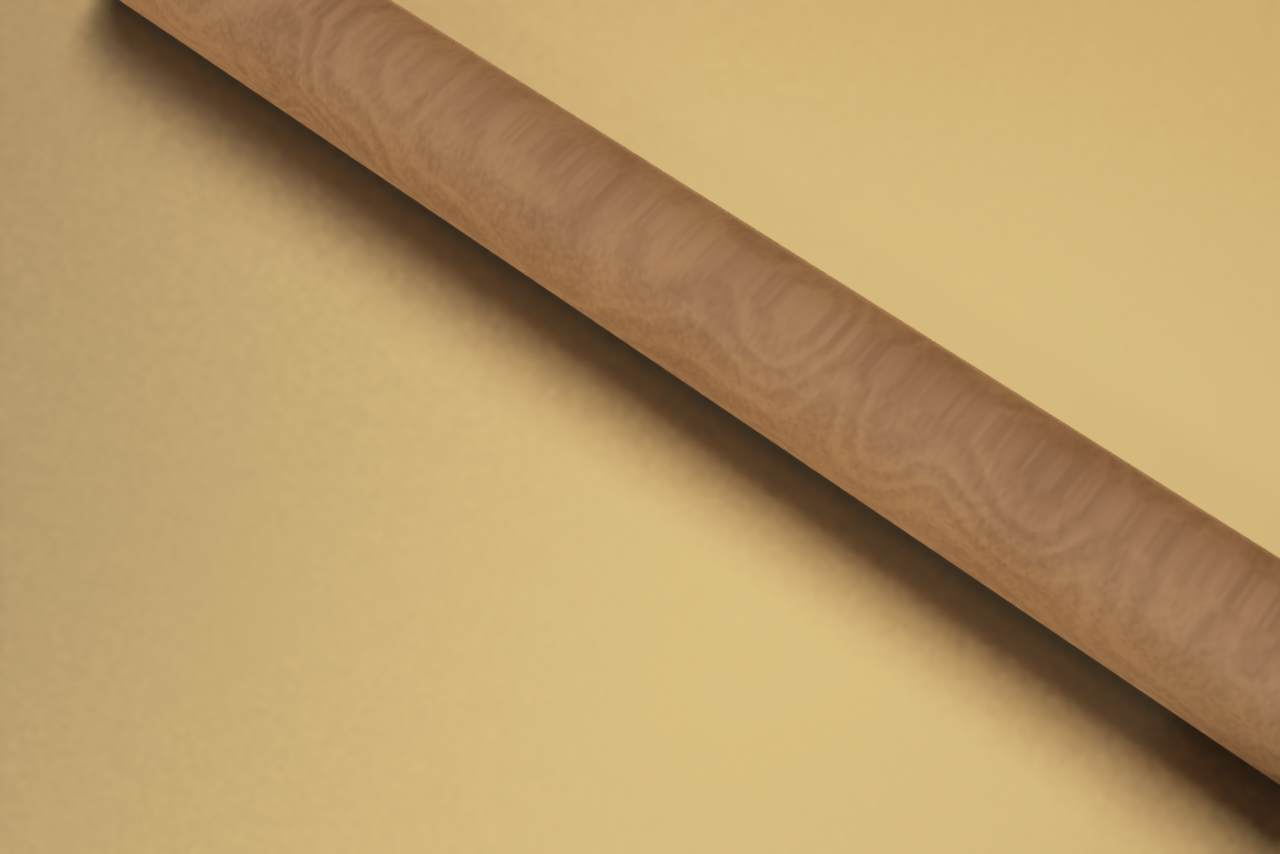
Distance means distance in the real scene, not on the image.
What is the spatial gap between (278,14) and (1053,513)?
0.472ft

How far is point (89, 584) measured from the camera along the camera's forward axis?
24.4 centimetres

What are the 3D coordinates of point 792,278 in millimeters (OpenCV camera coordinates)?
(22, -21, 241)

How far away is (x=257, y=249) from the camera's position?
27.5 cm

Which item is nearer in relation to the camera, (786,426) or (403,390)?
(786,426)

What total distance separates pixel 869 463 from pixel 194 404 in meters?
0.10

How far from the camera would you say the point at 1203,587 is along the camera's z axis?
0.22 meters

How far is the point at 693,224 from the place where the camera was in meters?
0.25

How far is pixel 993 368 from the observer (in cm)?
26.3

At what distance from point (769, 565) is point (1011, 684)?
38 mm

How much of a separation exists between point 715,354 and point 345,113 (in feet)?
0.24

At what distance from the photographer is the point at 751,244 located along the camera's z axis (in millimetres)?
245

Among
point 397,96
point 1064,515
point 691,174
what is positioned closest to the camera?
point 1064,515

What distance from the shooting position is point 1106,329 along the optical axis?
0.27 metres

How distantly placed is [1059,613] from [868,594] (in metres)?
0.03

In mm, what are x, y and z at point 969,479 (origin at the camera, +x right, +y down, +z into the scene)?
(44, 7, 227)

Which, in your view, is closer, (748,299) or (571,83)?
(748,299)

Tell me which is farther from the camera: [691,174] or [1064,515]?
[691,174]

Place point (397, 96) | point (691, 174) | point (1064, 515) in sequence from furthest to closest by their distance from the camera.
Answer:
point (691, 174) → point (397, 96) → point (1064, 515)

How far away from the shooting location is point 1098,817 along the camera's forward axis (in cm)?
22.7

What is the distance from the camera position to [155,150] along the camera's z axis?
28.6 cm

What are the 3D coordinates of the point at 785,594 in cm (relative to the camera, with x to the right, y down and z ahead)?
(2.1, 2.4, 24.3)

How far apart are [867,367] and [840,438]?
0.41 inches
